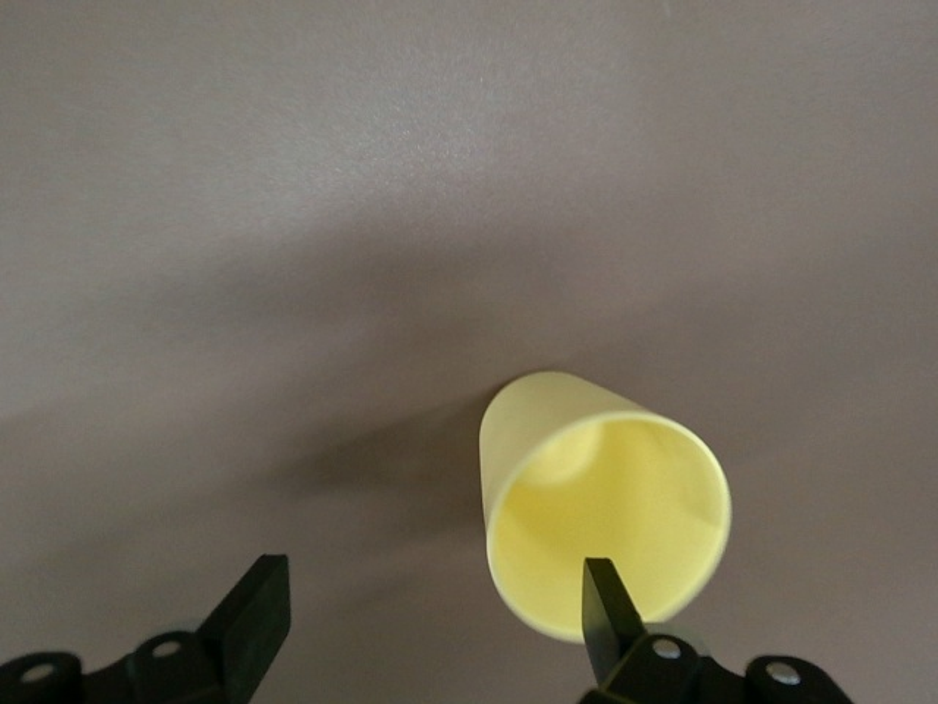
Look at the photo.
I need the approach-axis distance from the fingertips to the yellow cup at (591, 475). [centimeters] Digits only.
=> 7.9
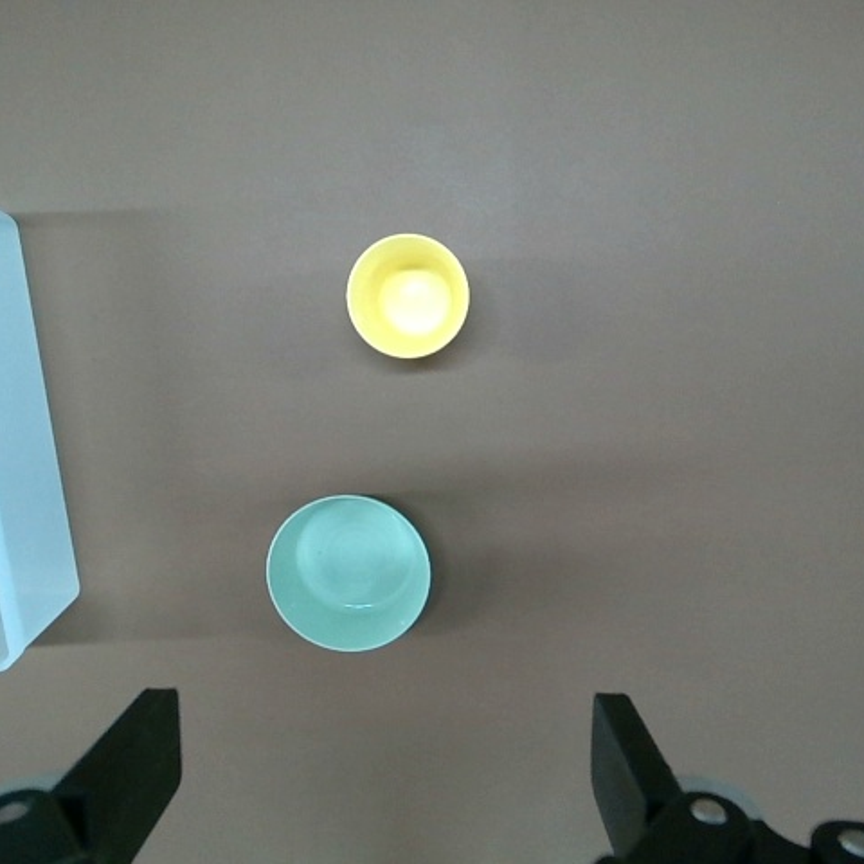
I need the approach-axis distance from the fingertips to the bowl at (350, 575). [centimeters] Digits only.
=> 38.1
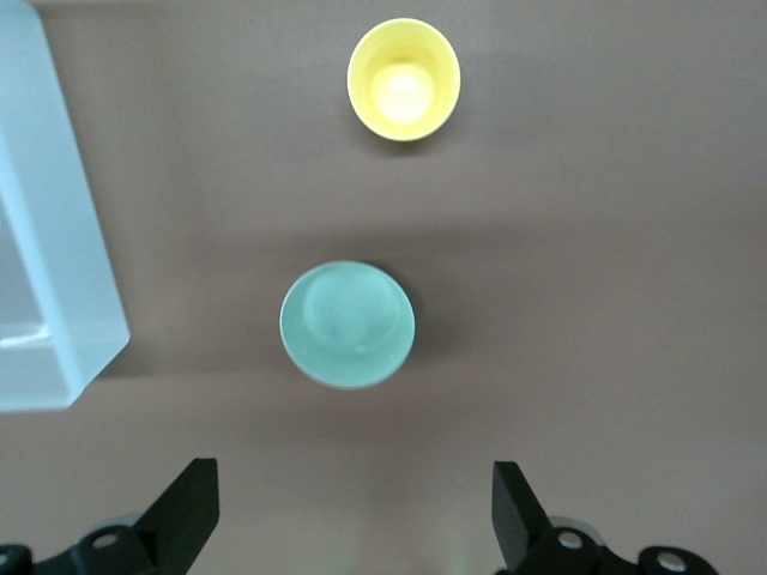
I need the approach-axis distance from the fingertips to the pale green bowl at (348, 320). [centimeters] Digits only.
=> 29.3
